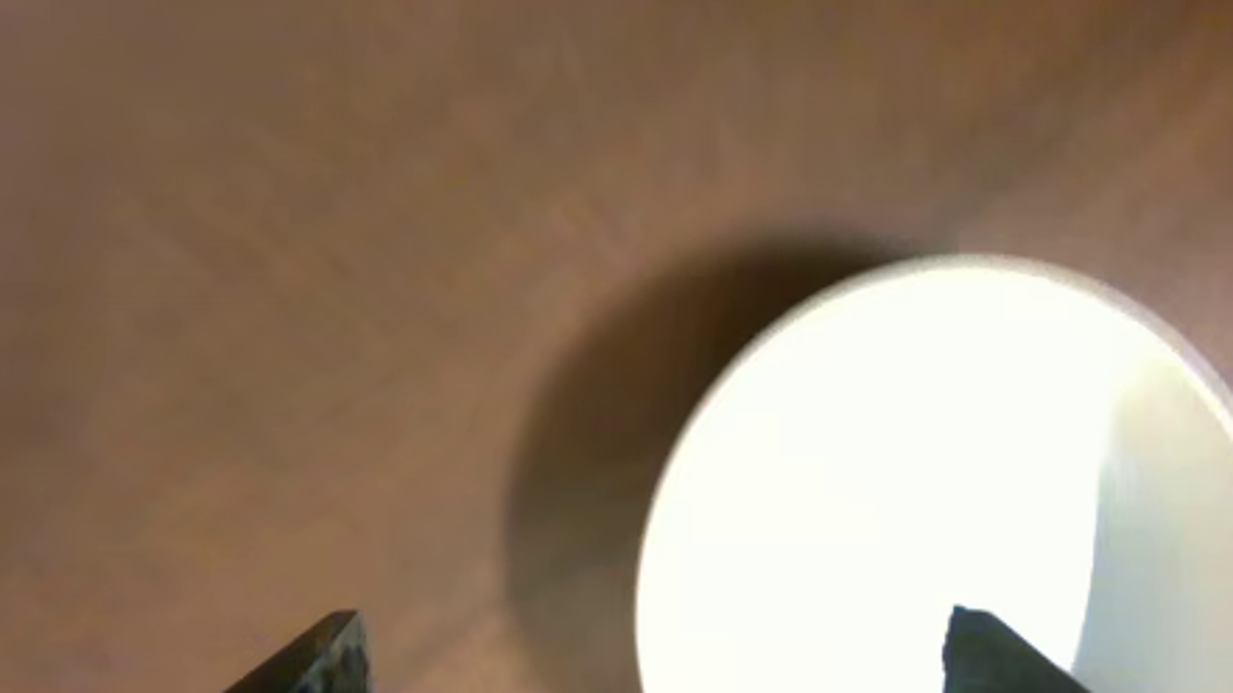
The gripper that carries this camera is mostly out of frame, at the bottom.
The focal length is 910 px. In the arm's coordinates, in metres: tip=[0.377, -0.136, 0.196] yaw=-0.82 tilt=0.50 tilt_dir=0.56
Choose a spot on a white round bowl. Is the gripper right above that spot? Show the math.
White round bowl: at (954, 560)
Going straight down, the gripper lands at: (573, 473)
Gap right in the image ≈ 0.132 m
Gap up in the image ≈ -0.030 m
Image right, in the arm's axes = (cos(yaw), sin(yaw)) = (cos(-0.82), sin(-0.82)) = (0.682, -0.731)
Image up, in the arm's axes = (-sin(yaw), cos(yaw)) = (0.731, 0.682)
Move = gap right × image right + gap up × image up = 0.132 × (0.682, -0.731) + (-0.030) × (0.731, 0.682) = (0.068, -0.117) m
New position = tip + move = (0.377, -0.136) + (0.068, -0.117) = (0.445, -0.253) m
Length of the move = √(0.068² + (-0.117)²) = 0.135 m
Lined up (within 0.02 m)? 0.135 ≥ 0.02, so no
